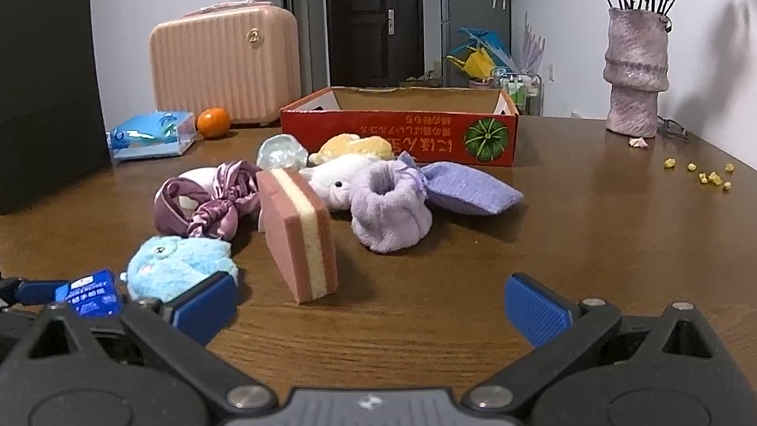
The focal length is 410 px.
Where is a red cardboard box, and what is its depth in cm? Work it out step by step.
Location: (437, 125)
Edge pixels: (280, 117), (517, 128)
Size in pixels = sqrt((517 - 280)^2 + (128 - 117)^2) = 237 px
Physical size: about 33.0 cm
Distance from the camera = focal length * physical size / size in pixels = 410 * 33.0 / 237 = 57.1 cm
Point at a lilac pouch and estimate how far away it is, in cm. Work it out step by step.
Location: (455, 187)
Edge pixels: (460, 213), (475, 168)
Size in pixels = sqrt((475 - 460)^2 + (213 - 168)^2) = 47 px
Physical size: about 4.6 cm
Distance from the camera = focal length * physical size / size in pixels = 410 * 4.6 / 47 = 40.1 cm
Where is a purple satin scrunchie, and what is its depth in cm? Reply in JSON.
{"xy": [233, 197], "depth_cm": 37.9}
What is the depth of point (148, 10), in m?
2.873
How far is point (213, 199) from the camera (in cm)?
37.1
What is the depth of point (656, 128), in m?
0.670
